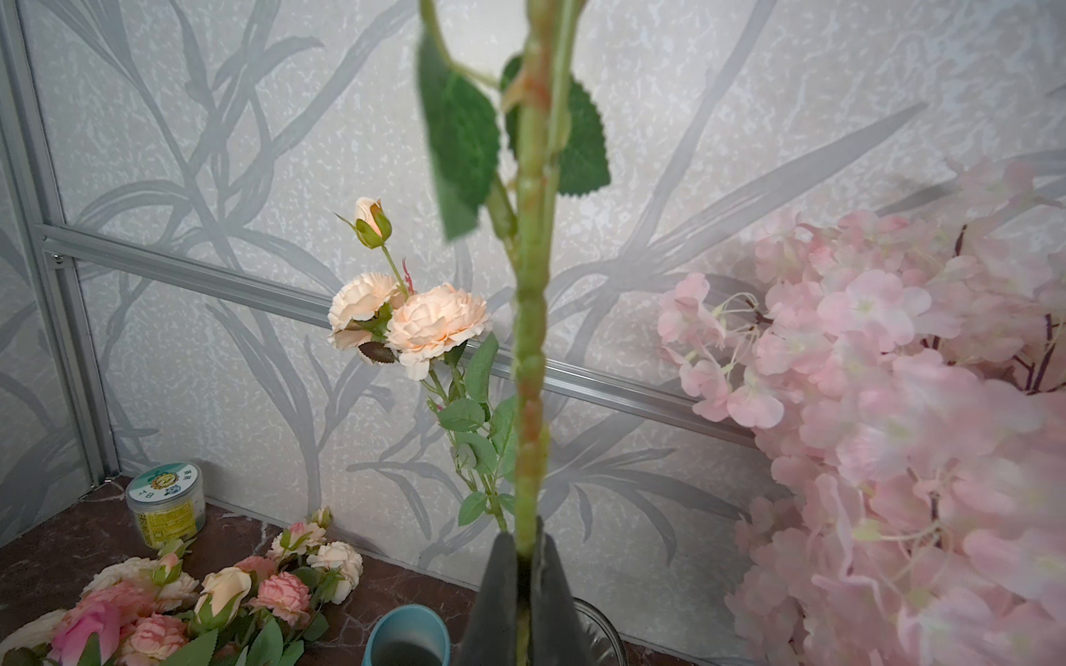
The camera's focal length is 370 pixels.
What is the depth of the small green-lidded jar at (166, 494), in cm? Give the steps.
Actual size: about 11.0 cm
Edge pixels: (156, 467), (182, 538)
Apparent size = sqrt((182 - 156)^2 + (538 - 467)^2) = 76 px
Depth = focal length * actual size / apparent size = 370 * 11.0 / 76 = 53.6 cm
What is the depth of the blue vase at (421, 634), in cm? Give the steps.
Actual size: about 6.9 cm
Edge pixels: (370, 634), (449, 634)
Apparent size = 449 - 370 = 79 px
Depth = focal length * actual size / apparent size = 370 * 6.9 / 79 = 32.3 cm
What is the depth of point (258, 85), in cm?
44.0
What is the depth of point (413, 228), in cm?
46.7
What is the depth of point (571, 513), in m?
0.56
